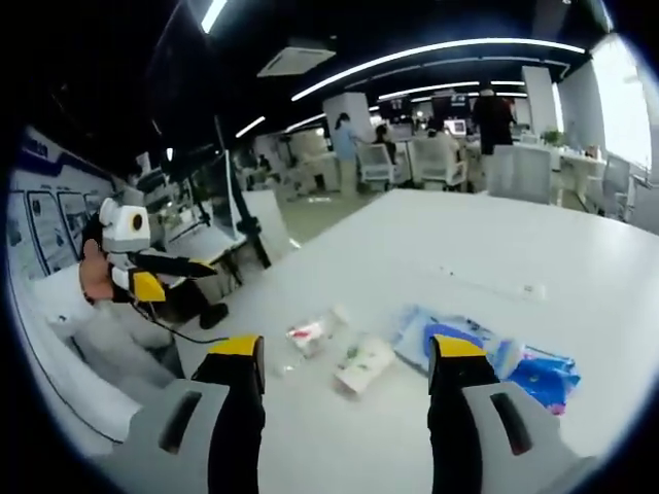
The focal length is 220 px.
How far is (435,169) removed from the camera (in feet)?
8.068

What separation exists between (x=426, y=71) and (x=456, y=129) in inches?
99.87

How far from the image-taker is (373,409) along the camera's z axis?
24.4 centimetres

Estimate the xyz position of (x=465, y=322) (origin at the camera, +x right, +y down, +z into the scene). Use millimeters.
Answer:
(226, 150, 328)

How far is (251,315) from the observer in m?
0.494

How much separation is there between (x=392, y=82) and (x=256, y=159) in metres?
3.870

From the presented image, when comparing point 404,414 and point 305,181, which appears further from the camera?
point 305,181

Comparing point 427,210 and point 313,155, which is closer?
point 427,210

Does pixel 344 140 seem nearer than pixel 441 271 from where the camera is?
No

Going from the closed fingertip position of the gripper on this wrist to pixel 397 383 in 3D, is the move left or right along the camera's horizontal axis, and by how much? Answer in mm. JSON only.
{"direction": "right", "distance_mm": 76}

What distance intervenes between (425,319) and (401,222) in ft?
1.522

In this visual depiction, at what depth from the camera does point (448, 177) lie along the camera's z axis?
7.547 ft

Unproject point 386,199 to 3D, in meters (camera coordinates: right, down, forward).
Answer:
(0.224, -0.201, 1.046)

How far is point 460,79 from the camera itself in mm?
3359

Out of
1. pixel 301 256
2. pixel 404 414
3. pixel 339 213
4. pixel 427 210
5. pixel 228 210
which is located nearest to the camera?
pixel 404 414

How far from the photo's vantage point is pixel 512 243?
19.09 inches

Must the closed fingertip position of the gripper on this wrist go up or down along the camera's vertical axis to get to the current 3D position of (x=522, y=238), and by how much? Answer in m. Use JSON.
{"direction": "up", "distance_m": 0.060}

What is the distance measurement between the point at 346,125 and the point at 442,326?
3641 millimetres

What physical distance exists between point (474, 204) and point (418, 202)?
0.821 ft

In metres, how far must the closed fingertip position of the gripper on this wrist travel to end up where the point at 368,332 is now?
0.285

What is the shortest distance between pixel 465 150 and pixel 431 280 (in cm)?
271.2

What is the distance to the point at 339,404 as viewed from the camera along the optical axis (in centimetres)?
26.1

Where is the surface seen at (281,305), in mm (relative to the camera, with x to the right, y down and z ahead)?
(-148, 162, 511)

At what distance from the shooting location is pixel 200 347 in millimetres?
405

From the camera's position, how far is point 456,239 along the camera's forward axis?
584 millimetres

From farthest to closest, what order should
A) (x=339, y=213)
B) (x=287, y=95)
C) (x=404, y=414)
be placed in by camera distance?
(x=287, y=95), (x=339, y=213), (x=404, y=414)

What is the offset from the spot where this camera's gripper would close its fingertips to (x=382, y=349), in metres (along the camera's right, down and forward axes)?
(0.048, 0.103, 0.155)
